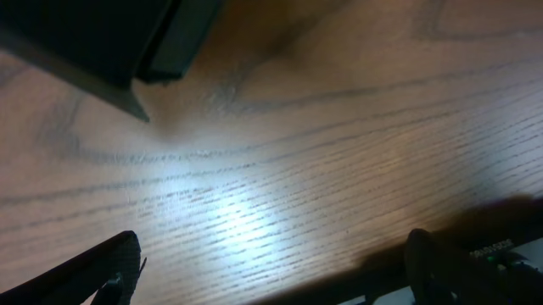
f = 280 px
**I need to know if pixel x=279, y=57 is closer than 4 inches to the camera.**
no

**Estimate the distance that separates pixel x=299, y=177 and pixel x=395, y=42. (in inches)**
4.3 inches

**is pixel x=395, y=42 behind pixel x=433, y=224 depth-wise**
no

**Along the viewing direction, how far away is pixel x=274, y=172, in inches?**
7.3 inches

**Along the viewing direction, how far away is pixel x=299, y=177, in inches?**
7.5 inches

